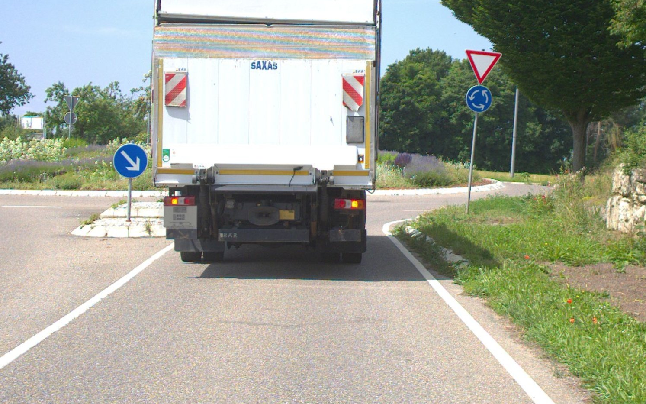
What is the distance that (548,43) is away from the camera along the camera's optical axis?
108ft

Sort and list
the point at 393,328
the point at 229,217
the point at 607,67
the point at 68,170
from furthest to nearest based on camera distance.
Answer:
the point at 68,170 > the point at 607,67 > the point at 229,217 > the point at 393,328

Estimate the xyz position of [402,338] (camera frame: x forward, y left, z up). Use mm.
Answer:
(11920, -640, -1088)

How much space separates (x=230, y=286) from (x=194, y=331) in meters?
4.09

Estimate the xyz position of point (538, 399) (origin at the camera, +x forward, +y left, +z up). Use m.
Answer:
(9.13, -1.32, -1.20)

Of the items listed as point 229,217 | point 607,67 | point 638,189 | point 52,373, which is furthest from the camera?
point 607,67

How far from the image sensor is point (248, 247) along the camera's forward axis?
63.2 feet

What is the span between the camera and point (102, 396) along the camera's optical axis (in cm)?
884

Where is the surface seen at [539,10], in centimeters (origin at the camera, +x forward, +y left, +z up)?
(3252, -475, 419)

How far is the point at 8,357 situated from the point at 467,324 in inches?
169

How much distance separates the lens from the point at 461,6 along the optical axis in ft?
114

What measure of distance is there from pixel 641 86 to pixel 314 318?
74.0 feet

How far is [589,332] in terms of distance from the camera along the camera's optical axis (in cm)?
1204

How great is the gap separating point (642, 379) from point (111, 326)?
477 cm

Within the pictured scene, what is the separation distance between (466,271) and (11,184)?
28.5 meters

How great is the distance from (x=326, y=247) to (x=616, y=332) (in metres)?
7.61

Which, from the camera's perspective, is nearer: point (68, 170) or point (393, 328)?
point (393, 328)

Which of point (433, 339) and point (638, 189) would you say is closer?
point (433, 339)

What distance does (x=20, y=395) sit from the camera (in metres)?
8.79

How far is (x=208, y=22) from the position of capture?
1715 cm

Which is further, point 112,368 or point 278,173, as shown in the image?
point 278,173

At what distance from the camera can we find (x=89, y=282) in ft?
53.5

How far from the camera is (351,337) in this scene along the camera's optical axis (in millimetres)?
11835
